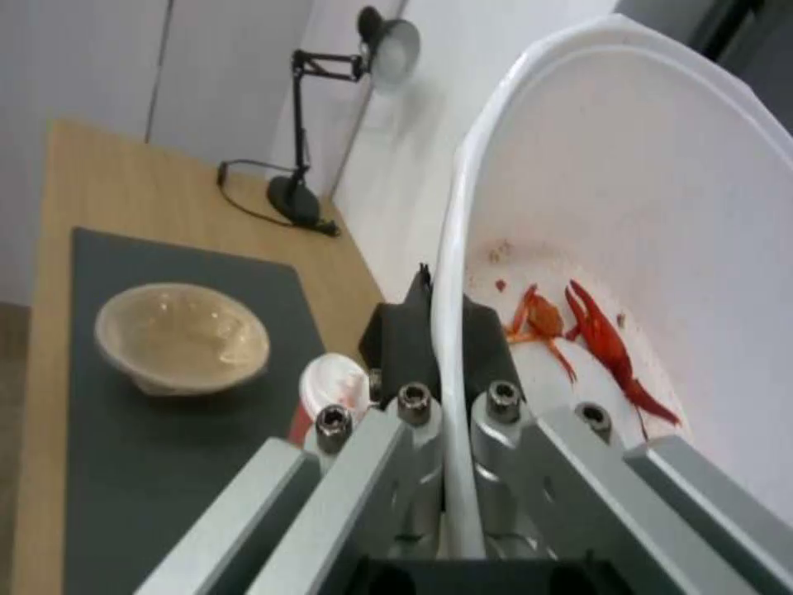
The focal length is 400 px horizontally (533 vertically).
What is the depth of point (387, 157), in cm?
106.9
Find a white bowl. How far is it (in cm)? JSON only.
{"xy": [186, 340], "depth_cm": 59.2}
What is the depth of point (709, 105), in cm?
16.7
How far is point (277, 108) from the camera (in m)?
1.435
